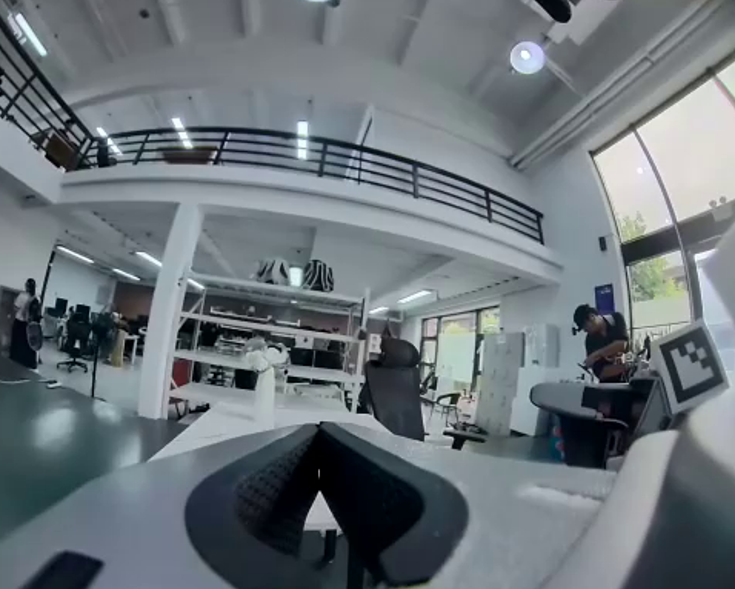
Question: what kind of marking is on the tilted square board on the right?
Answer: black and white fiducial-style pattern

Question: quick q: the tabletop seen at (234, 428) under 100 cm from the cam? Answer yes or no.
Answer: Yes

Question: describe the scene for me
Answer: A wide-angle view of a bright two-level workshop or office, with black gripper fingers in the foreground, desks, shelving, an office chair and a person standing on the right.

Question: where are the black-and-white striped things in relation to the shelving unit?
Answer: on its top shelf

